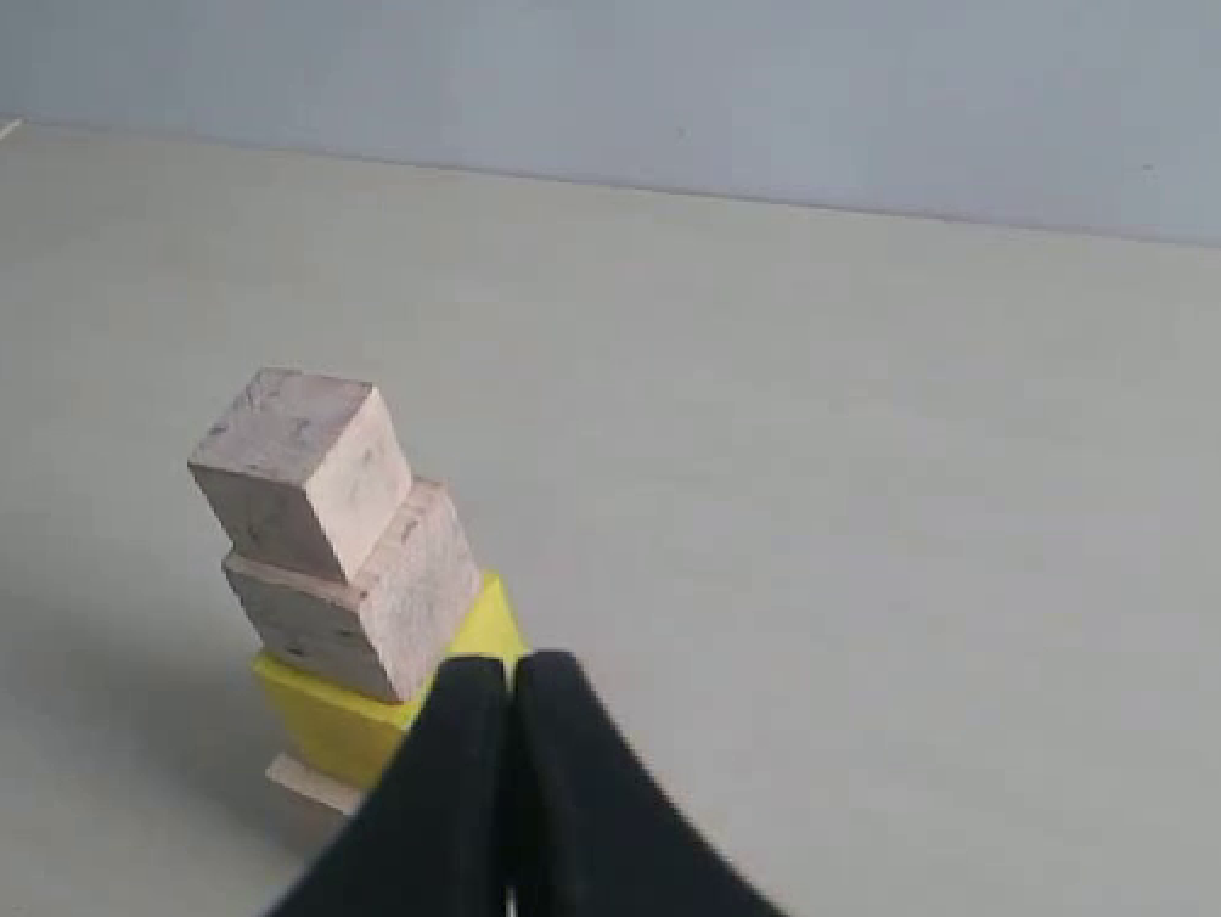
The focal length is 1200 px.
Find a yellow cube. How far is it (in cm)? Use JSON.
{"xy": [344, 735], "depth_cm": 37.9}
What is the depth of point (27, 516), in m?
0.655
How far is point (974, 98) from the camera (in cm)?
62.8
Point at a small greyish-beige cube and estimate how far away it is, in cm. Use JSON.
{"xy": [300, 470], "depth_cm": 30.9}
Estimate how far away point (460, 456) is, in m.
0.623
